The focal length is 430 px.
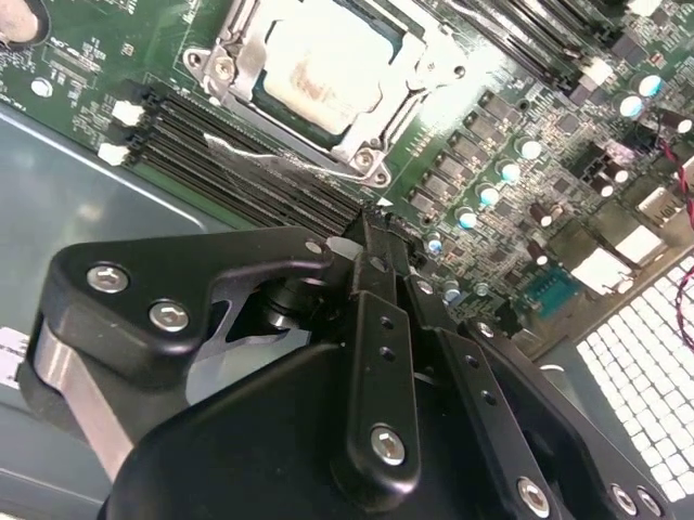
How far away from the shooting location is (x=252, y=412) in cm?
6.5

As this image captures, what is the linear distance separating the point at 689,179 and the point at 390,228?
0.134 metres

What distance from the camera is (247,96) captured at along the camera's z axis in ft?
0.584

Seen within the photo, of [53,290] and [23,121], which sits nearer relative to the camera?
[53,290]

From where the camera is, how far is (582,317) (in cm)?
20.6

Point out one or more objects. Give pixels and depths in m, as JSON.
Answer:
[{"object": "green motherboard", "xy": [521, 163], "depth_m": 0.195}, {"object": "silver cpu cover", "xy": [369, 142], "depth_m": 0.190}]

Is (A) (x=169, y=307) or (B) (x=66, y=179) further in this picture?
(B) (x=66, y=179)

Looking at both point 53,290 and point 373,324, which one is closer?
point 53,290

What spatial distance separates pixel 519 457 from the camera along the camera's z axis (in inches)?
2.78

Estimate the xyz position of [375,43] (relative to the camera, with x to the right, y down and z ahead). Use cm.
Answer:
(1.2, -8.3, 16.5)

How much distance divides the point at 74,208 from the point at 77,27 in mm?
79

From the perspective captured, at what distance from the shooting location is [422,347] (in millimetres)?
103

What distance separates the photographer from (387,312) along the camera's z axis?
3.78 inches

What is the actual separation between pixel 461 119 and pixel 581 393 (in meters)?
0.131

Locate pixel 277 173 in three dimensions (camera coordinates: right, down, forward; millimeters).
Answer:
(-32, -39, 200)

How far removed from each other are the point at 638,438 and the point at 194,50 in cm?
22.9

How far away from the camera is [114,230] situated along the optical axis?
0.208 metres

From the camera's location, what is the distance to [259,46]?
167 mm
